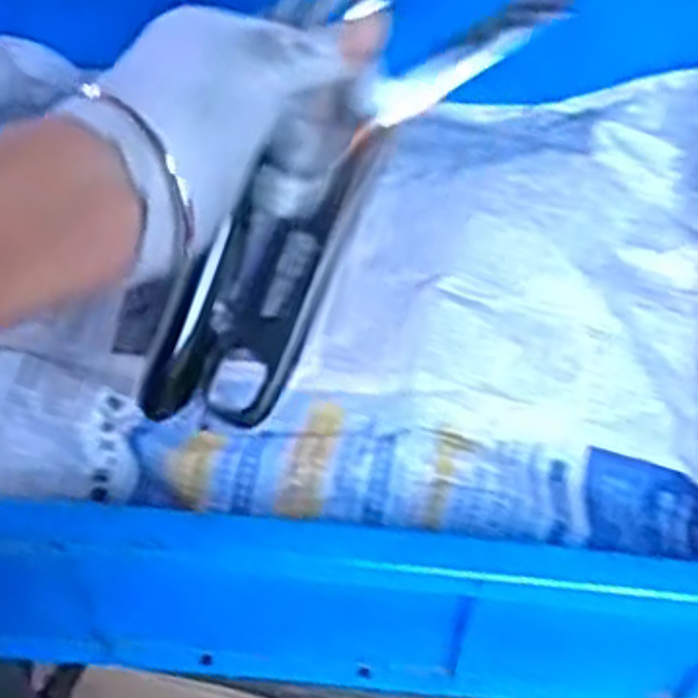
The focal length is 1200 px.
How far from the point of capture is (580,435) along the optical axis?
1.863 ft

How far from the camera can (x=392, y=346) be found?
1.881ft

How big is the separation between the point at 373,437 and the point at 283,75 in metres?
0.213

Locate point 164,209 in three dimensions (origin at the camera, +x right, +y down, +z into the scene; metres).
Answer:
(-0.054, -0.041, 0.350)

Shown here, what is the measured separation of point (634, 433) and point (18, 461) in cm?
29.0

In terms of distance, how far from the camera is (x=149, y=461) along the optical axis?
55.2 cm

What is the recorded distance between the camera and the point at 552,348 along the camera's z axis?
578mm

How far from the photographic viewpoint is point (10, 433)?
1.802 ft

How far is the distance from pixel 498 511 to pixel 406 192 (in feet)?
0.584

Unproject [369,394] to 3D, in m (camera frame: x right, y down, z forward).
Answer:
(0.010, 0.021, 0.563)

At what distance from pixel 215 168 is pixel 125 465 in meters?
0.232

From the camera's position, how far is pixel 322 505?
53.4 cm

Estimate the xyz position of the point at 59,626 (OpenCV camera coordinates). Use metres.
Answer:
(-0.136, 0.130, 0.564)

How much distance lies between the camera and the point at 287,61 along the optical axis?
1.227 ft

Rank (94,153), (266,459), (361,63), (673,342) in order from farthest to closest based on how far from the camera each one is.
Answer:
1. (673,342)
2. (266,459)
3. (361,63)
4. (94,153)

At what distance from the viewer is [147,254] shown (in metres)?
0.355

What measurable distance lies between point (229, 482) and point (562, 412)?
161 mm

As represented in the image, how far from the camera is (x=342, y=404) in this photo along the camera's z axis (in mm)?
561

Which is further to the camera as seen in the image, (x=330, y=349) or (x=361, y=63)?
(x=330, y=349)

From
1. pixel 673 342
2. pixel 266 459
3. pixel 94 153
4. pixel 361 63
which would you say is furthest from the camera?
pixel 673 342

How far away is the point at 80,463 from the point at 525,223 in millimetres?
249

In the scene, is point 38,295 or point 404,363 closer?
point 38,295

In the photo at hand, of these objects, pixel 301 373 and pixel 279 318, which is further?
pixel 301 373
